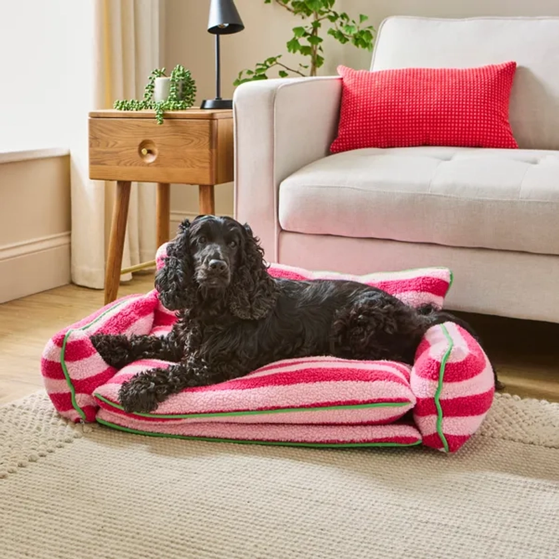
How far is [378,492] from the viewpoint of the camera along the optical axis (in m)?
1.50

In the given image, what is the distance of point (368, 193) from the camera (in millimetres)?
2213

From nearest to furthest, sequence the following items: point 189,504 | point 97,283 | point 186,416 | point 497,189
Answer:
point 189,504, point 186,416, point 497,189, point 97,283

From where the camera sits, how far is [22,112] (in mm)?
3283

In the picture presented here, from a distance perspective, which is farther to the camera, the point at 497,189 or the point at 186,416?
the point at 497,189

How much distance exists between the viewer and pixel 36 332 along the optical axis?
8.40 ft

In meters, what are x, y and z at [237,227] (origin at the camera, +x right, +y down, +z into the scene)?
(-0.09, -0.11, 1.79)

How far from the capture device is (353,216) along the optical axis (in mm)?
2242

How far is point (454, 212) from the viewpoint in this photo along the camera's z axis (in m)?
2.12

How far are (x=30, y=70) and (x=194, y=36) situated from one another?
0.76 m

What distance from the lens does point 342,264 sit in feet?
7.63

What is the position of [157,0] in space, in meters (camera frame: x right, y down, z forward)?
(-0.48, -1.10, 3.34)

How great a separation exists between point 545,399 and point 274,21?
7.01ft

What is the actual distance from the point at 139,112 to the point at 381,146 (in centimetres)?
76

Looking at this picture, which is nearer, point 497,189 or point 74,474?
point 74,474

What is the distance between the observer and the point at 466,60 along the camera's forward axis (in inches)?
111

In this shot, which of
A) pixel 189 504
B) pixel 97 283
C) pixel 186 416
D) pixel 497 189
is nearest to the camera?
pixel 189 504

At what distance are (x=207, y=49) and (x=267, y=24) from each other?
292 millimetres

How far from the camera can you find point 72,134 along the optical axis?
3162mm

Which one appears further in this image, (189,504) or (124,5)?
(124,5)

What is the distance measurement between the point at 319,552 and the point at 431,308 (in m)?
0.89

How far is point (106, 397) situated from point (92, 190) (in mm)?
1543

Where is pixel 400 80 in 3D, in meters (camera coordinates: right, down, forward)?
(0.38, -0.62, 2.66)
